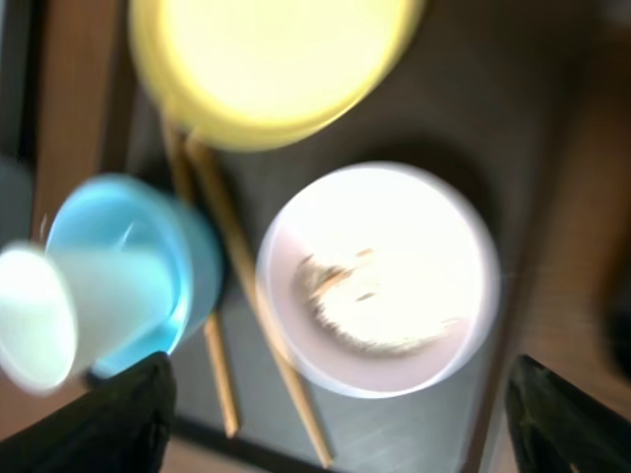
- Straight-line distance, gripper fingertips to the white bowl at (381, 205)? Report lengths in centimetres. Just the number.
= 16.0
